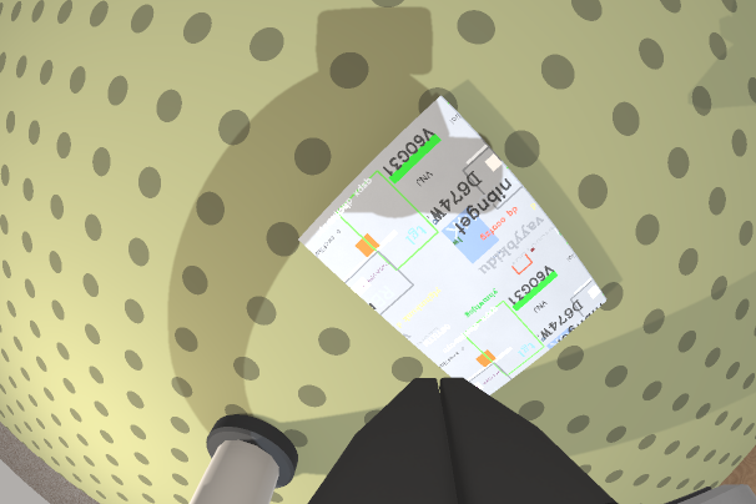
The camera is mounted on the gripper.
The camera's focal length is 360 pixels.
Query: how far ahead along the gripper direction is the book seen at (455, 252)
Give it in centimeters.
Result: About 12.5 cm.
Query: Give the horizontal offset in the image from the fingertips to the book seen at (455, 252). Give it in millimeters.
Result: About 22 mm to the right, I think.
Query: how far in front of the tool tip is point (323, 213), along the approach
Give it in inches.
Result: 5.0 in along the approach axis.
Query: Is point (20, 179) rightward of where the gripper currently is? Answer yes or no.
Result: No
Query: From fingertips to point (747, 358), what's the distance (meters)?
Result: 0.426 m in a straight line.
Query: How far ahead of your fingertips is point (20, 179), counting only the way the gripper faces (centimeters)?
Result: 15.1 cm from the fingertips.
